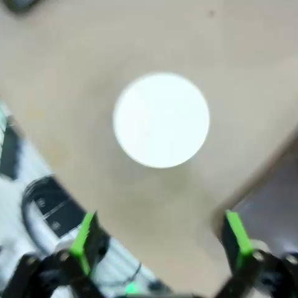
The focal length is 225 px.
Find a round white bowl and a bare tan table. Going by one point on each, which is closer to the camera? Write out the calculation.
Round white bowl: pixel (161, 120), depth ≈ 26.8 cm
Bare tan table: pixel (49, 74), depth ≈ 31.6 cm
Depths: 26.8 < 31.6
Closer to the camera: round white bowl
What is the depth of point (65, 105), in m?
0.318
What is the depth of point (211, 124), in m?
0.311
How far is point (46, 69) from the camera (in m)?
0.316
